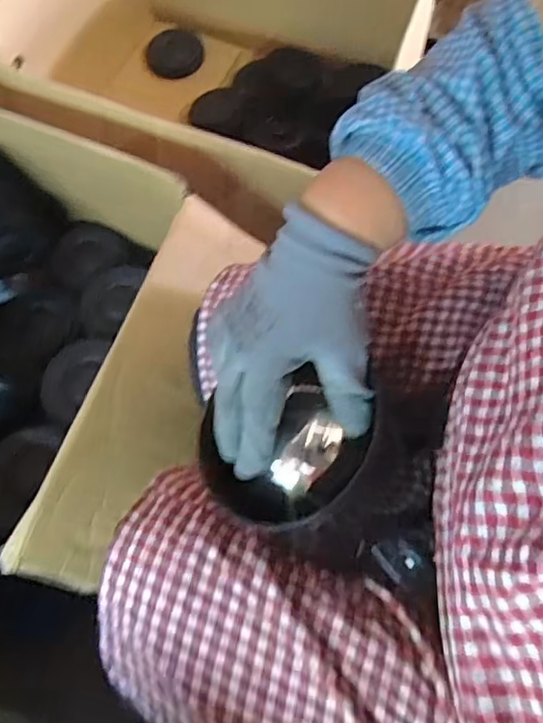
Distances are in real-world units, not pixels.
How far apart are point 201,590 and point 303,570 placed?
66 mm

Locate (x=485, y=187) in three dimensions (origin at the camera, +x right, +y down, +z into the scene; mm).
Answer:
(122, -101, 324)

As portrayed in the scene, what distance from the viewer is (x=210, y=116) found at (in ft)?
3.417

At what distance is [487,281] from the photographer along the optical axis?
44.2 cm

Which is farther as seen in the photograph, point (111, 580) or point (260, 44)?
point (260, 44)

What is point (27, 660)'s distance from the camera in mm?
682

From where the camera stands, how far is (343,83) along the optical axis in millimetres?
1021

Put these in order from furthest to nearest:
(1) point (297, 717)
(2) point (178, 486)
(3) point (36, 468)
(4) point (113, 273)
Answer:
(4) point (113, 273) → (3) point (36, 468) → (2) point (178, 486) → (1) point (297, 717)

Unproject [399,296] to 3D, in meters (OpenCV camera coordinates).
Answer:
(0.099, -0.054, 0.453)

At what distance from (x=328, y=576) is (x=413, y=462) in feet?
0.295

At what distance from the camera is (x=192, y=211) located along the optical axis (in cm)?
64.2

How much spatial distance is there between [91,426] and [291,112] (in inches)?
29.57

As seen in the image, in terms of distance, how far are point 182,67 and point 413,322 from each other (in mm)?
946

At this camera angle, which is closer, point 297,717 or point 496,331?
point 496,331

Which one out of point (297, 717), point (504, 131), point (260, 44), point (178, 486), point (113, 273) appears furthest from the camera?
point (260, 44)

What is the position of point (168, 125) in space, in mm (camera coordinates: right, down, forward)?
(-135, -310, 702)

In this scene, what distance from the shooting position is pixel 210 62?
3.684ft

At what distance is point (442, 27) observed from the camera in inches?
57.16

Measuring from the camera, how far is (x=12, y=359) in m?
0.767

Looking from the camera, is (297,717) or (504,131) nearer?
(504,131)

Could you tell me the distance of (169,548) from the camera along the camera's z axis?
0.403 m

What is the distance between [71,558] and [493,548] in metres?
0.428

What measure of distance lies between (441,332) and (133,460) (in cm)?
33.5
